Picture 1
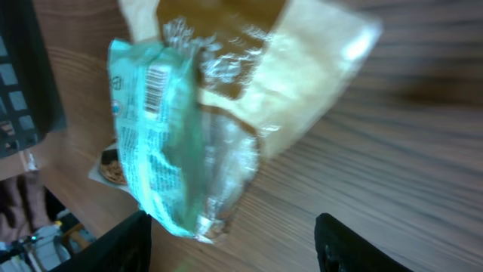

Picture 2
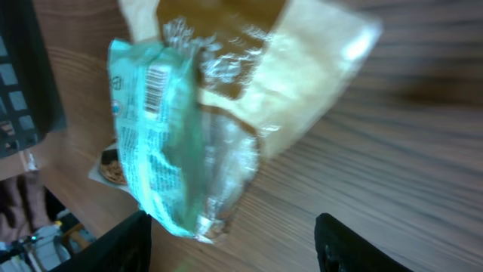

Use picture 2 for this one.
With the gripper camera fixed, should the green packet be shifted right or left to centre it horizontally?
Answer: right
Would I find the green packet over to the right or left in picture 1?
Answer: left
